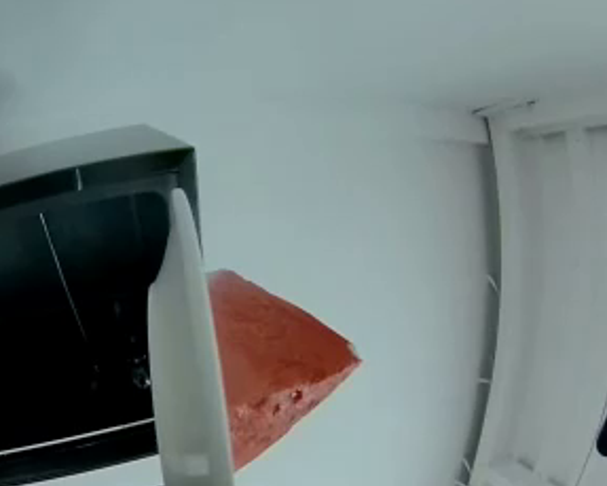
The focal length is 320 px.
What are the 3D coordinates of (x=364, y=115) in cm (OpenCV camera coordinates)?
(24.7, -49.1, 129.4)

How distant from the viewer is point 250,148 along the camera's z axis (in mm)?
1074

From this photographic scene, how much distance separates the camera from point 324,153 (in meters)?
1.22

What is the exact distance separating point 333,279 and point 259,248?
0.33 metres

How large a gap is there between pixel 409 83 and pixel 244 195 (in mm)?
729

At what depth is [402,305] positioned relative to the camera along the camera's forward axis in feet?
4.76

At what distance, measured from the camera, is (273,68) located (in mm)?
952

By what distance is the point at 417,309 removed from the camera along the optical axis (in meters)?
1.50

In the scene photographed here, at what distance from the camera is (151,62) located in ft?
2.26

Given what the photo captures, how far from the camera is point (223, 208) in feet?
3.41

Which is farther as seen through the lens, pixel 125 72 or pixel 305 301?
pixel 305 301

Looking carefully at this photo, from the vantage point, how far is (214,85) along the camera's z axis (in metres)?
0.94

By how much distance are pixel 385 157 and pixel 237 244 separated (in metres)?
0.71

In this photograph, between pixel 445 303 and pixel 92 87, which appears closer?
pixel 92 87

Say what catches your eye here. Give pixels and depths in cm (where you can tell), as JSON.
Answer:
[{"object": "plate", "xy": [195, 421]}, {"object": "watermelon wedge", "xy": [280, 362], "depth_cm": 10.9}]

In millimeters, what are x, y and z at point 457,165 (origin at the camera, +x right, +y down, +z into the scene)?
(744, -381, 1605)

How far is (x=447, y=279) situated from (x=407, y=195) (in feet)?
1.55

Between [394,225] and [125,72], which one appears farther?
[394,225]
